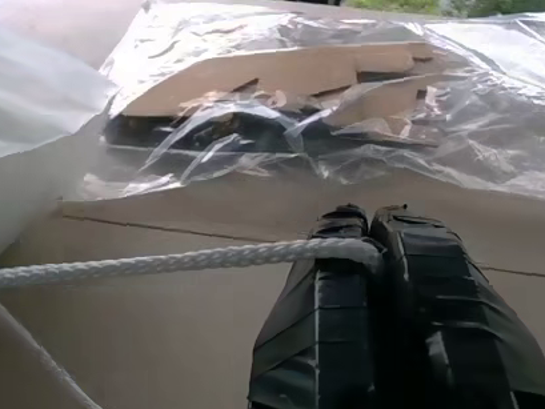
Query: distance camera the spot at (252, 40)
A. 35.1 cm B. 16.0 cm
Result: A.
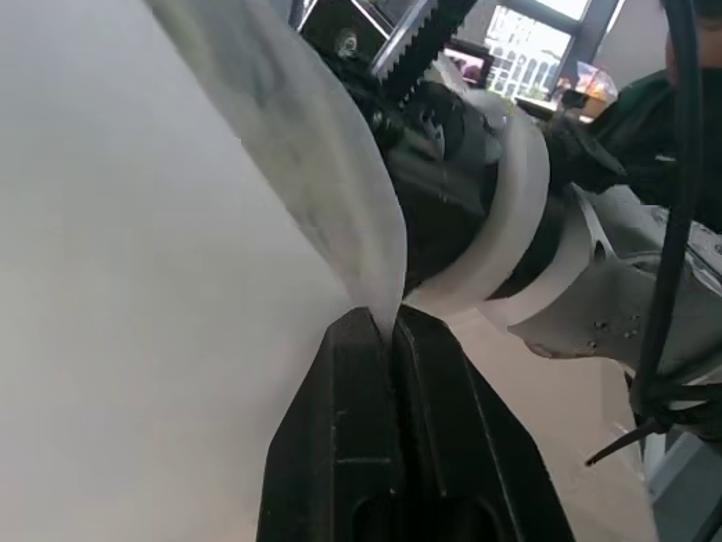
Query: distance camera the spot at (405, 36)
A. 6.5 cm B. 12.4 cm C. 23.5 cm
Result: B.
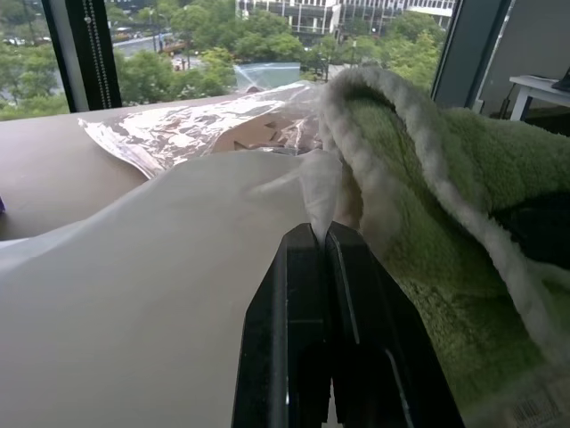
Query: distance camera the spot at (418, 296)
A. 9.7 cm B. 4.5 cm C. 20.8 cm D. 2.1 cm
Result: A.
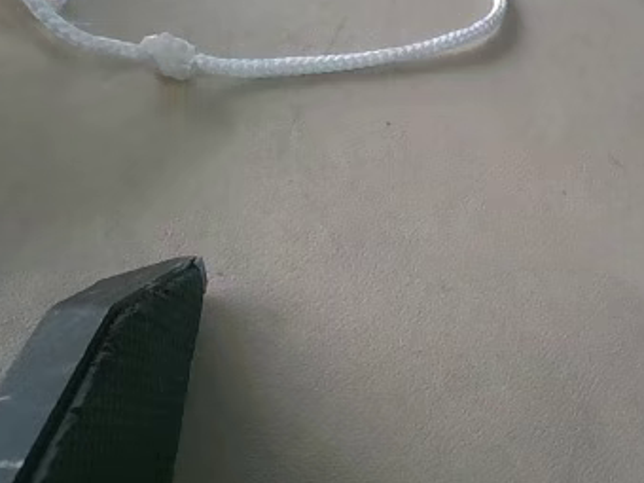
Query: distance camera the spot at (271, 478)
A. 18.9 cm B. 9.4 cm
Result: B.
